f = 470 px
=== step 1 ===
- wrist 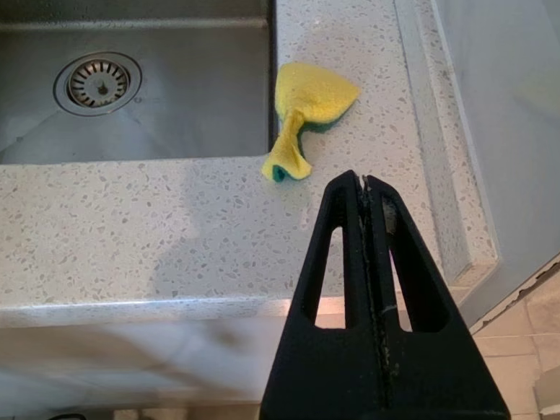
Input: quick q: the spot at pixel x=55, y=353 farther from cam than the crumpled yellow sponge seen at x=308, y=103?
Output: yep
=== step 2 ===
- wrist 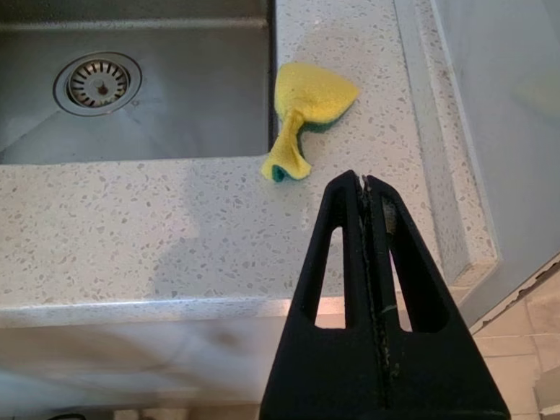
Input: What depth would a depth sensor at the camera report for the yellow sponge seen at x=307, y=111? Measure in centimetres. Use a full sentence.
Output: From the viewpoint of this photo, the yellow sponge seen at x=307, y=111 is 28.9 centimetres away.
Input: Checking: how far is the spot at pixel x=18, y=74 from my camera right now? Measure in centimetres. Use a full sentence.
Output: In this image, the depth of the spot at pixel x=18, y=74 is roughly 65.0 centimetres.
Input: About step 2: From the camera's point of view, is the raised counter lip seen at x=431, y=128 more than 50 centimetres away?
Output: nope
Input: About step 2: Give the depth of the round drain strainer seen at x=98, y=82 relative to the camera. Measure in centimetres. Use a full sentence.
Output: The round drain strainer seen at x=98, y=82 lies at roughly 63.9 centimetres from the camera.
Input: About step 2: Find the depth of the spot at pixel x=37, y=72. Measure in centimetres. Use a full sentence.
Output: In camera coordinates, the spot at pixel x=37, y=72 has a depth of 65.2 centimetres.
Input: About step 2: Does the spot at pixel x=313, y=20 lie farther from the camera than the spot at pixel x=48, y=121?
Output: nope
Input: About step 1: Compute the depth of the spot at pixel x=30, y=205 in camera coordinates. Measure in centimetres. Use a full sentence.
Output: The camera sees the spot at pixel x=30, y=205 at a depth of 27.5 centimetres.
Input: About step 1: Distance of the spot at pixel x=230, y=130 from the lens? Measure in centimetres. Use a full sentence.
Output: Seen from the camera, the spot at pixel x=230, y=130 lies at a depth of 58.9 centimetres.
